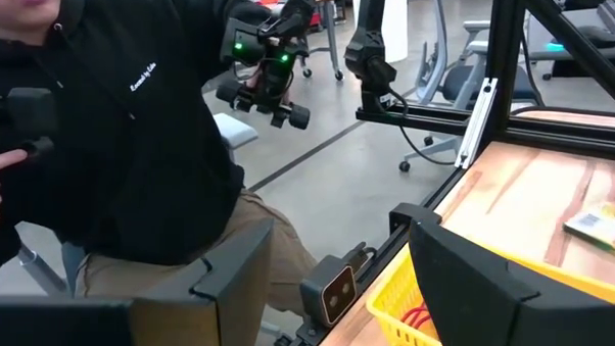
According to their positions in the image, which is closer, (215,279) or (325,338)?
(215,279)

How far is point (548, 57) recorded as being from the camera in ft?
2.413

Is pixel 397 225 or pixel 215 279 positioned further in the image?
pixel 397 225

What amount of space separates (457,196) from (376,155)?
6.306 ft

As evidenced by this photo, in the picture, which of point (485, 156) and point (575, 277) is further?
point (485, 156)

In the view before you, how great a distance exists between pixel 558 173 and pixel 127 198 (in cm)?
60.9

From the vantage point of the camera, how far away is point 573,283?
0.248 meters

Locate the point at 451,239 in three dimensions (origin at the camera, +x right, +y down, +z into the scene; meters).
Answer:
(0.037, 0.017, 0.085)

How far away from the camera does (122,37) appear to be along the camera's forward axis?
1.433 feet

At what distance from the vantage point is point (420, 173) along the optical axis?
2048 mm

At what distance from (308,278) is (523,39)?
0.508m

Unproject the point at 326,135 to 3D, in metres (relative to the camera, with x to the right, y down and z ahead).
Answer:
(0.159, -0.316, 2.778)

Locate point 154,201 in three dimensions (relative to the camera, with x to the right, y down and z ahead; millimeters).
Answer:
(-229, 43, 497)

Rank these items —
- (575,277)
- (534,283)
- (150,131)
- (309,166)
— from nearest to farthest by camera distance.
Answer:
(534,283) → (575,277) → (150,131) → (309,166)

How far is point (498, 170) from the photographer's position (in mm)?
483

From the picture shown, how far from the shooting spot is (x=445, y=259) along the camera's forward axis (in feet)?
0.265

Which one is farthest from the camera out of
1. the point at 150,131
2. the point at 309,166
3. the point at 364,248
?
the point at 309,166

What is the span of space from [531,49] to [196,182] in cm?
82.5

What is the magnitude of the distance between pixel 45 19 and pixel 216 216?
1.138 feet

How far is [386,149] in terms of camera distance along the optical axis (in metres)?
2.392

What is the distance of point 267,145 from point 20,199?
2.407m

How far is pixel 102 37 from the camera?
1.387 ft

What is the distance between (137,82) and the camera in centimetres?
44.6
